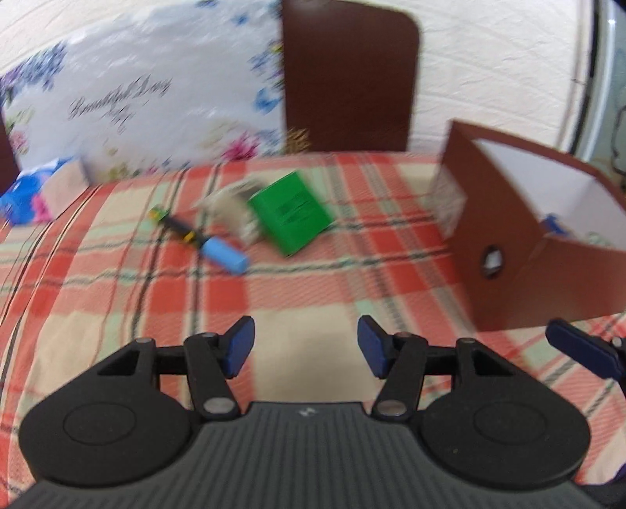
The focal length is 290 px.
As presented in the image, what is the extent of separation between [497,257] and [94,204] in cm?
46.4

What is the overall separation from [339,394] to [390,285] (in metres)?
0.106

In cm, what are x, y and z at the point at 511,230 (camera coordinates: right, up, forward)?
(14.3, 1.6, 16.5)

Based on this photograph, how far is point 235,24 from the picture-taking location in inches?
11.32

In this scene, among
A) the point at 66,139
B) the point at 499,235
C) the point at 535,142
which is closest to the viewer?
the point at 499,235

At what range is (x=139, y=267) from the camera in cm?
24.0

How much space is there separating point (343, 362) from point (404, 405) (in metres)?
0.131

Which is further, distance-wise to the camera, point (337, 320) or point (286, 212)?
point (286, 212)

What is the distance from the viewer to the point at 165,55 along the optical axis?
0.293 metres

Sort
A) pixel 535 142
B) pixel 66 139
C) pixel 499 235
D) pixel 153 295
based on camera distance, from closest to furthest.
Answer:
1. pixel 499 235
2. pixel 153 295
3. pixel 535 142
4. pixel 66 139

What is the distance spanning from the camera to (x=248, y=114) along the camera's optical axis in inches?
14.85

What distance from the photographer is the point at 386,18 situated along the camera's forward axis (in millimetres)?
306

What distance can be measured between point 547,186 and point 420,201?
0.199 meters

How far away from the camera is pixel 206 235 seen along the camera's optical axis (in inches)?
10.17

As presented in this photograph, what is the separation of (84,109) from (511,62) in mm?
760

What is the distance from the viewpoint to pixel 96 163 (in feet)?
1.188

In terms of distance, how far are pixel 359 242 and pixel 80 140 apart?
1.444ft

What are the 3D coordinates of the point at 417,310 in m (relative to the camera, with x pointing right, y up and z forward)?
(0.091, -0.045, 0.219)

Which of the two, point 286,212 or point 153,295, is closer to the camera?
point 153,295

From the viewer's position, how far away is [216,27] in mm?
285

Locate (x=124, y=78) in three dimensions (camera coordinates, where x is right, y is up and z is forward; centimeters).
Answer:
(-25.4, 24.7, 29.5)

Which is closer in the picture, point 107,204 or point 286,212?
point 286,212

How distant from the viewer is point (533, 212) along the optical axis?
0.459 feet
